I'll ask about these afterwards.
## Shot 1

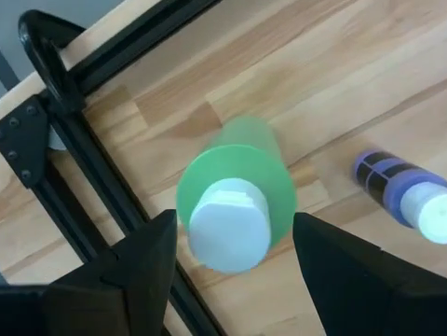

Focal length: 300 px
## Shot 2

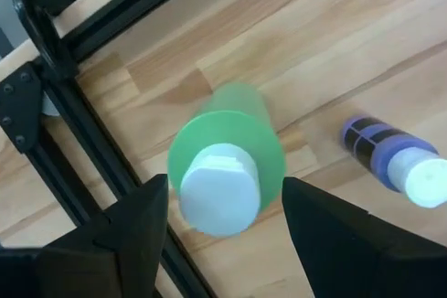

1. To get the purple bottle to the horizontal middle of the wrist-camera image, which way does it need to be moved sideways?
left
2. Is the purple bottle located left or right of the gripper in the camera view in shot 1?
right
